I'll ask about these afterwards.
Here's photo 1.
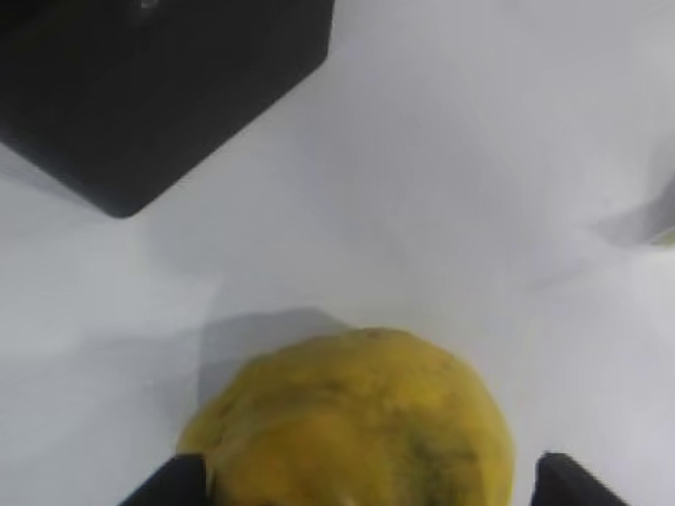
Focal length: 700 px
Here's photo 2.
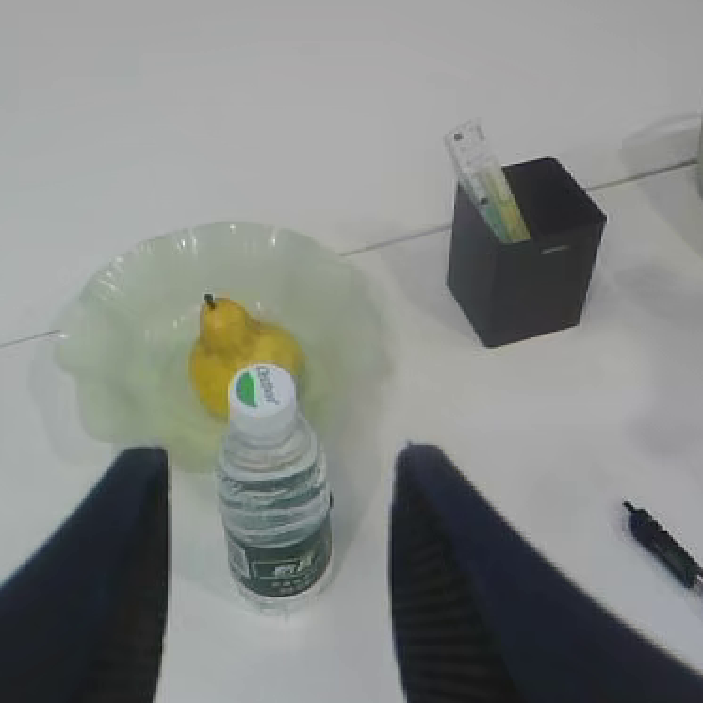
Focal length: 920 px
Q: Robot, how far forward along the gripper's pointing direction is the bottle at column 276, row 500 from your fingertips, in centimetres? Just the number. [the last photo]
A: 28.0
